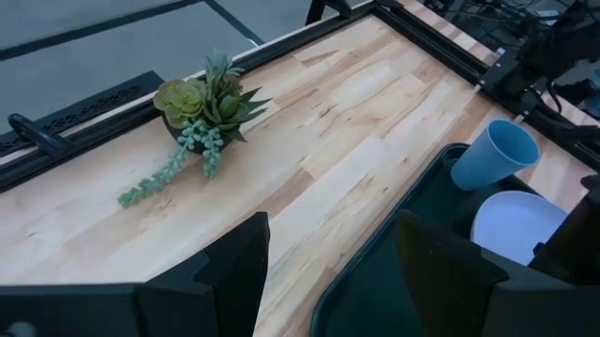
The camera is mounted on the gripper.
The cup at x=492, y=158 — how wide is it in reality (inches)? 3.0 inches
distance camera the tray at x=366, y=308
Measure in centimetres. 36.6 centimetres
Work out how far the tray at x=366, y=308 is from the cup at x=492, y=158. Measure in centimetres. 27.5 centimetres
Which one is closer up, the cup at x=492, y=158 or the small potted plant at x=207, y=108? the small potted plant
